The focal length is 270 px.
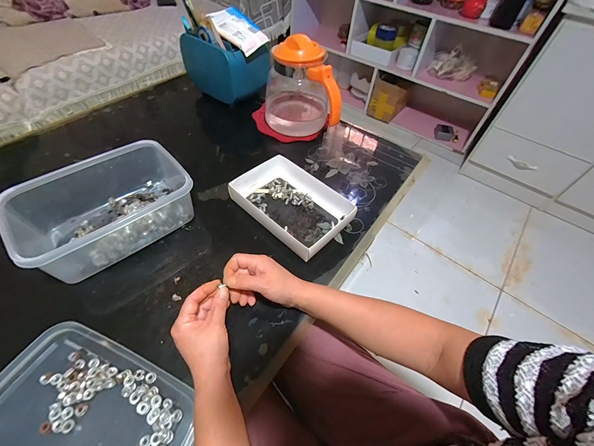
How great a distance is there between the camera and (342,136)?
69.6 centimetres

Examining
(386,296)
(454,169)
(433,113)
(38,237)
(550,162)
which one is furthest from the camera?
(433,113)

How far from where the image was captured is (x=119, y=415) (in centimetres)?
31.4

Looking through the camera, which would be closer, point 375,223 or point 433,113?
point 375,223

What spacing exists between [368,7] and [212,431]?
5.482ft

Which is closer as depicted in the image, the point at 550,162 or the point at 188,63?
the point at 188,63

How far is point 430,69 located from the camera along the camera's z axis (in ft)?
4.55

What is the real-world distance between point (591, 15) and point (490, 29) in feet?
1.10

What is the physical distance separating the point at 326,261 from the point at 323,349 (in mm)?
139

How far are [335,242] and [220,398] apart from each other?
11.60 inches

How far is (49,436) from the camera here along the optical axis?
11.75 inches

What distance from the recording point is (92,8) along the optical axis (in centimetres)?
113.6

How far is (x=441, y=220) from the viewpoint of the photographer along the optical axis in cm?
118.1

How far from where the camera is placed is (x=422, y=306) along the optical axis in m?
0.91

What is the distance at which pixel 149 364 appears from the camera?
348mm

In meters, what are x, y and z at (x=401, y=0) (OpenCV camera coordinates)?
(0.445, -0.951, 1.160)

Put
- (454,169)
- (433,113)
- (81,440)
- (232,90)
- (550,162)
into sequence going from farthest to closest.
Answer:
(433,113), (454,169), (550,162), (232,90), (81,440)

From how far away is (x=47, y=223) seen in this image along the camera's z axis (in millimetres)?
455

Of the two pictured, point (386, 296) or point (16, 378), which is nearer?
point (16, 378)

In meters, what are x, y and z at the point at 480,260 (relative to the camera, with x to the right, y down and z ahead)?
(0.721, 0.147, 1.069)

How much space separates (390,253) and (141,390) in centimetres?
86.9

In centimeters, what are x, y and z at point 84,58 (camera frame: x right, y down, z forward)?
(-74.8, -57.7, 95.5)

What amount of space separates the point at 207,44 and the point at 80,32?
2.721 feet
